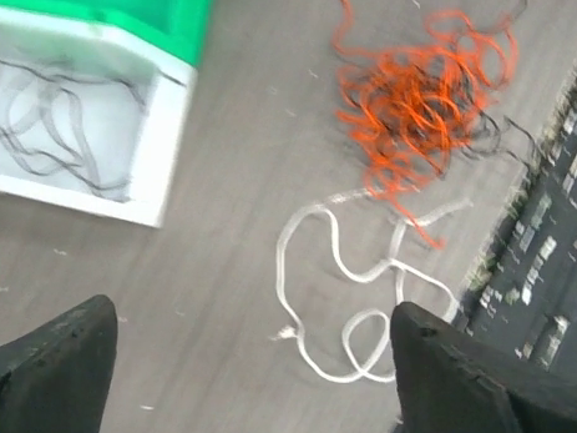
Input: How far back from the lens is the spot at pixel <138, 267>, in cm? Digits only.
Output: 40.9
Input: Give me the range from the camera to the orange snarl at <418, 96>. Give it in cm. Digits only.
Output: 40.0
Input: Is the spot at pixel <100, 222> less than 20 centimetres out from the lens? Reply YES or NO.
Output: NO
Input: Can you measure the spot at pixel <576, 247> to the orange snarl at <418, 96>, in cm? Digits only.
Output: 15.8
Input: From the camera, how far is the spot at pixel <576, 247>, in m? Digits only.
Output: 0.398
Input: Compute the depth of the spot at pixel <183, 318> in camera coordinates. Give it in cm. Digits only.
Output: 40.4
